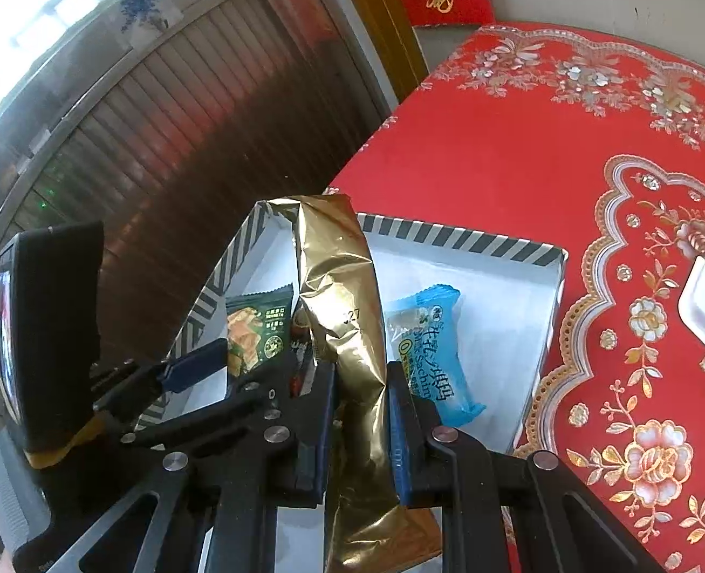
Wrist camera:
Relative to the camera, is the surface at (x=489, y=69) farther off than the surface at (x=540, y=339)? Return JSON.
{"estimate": true}

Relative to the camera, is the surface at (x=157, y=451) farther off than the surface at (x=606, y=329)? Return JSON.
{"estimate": false}

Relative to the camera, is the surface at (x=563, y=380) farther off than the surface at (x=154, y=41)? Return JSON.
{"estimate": false}

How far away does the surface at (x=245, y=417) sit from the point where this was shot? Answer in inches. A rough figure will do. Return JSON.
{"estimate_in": 5}

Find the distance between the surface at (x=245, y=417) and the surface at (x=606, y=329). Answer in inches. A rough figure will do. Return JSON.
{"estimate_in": 7}

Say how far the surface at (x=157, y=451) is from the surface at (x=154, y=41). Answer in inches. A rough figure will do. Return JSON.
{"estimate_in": 17}

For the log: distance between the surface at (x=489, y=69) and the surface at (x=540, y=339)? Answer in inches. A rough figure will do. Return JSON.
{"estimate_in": 12}

